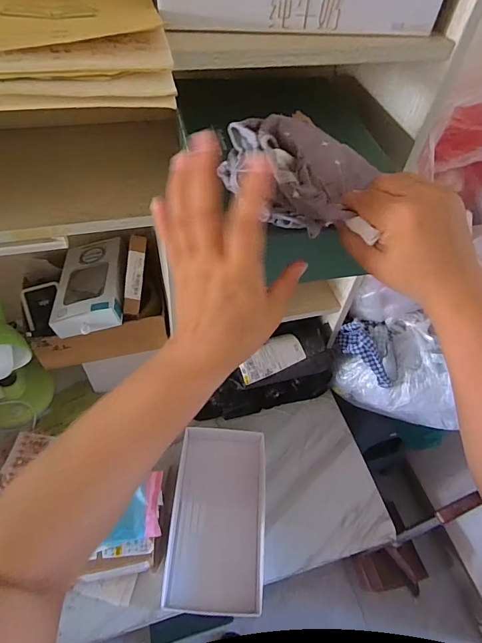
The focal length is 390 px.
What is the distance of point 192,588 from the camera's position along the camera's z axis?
0.648 meters

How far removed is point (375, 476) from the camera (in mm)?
1391

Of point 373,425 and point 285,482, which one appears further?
point 373,425

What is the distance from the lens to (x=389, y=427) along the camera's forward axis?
1.078 m

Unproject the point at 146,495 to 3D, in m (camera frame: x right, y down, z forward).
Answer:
(-0.145, 0.268, 0.603)

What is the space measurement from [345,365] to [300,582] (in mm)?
839

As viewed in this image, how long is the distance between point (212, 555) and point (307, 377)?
0.360 m

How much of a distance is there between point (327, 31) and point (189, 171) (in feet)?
0.842

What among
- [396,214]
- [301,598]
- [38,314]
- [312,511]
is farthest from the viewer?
[301,598]

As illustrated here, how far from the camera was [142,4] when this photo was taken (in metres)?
0.347

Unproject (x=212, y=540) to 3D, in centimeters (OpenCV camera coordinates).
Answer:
(-5.1, 38.5, 68.8)

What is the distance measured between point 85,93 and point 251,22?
182 mm

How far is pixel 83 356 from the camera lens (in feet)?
2.188

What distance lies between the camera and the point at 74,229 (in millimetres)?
439

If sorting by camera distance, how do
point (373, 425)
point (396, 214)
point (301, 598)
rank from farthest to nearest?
point (301, 598)
point (373, 425)
point (396, 214)

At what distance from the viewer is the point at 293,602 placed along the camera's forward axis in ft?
3.885

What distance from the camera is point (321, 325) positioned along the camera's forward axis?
0.795 m

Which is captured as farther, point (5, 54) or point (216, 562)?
point (216, 562)

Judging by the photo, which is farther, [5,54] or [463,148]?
[463,148]

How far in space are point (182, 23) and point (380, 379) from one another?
609mm

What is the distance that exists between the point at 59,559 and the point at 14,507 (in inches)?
1.85

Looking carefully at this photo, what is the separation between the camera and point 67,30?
0.299 meters

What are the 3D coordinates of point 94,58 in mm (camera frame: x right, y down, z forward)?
(-109, -196, 292)
